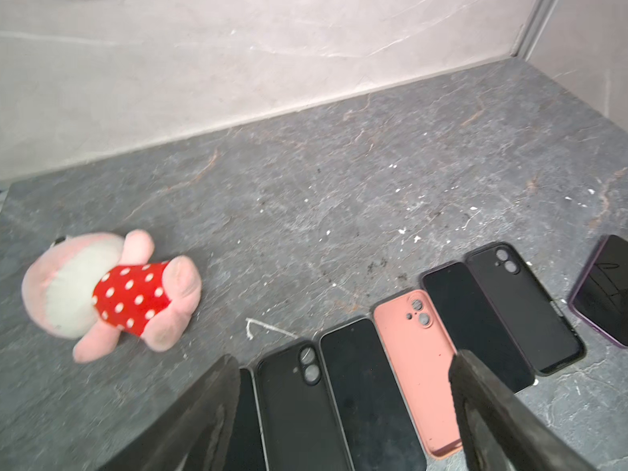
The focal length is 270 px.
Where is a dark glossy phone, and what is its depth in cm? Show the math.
Pixel: (470, 318)
Edge pixels: (453, 344), (498, 316)
Size in pixels = √((498 − 453)² + (344 − 316)²) = 53 px
Actual size ≈ 6.8 cm
Distance from the camera = focal length × actual size ÷ size in pixels = 270 × 6.8 ÷ 53 = 34.6 cm
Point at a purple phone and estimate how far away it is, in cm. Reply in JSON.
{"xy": [616, 287], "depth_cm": 35.5}
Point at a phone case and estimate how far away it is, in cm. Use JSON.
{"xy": [419, 346], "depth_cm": 31.7}
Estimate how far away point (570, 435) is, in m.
0.273
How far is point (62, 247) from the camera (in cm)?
29.8
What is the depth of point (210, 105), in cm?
53.5
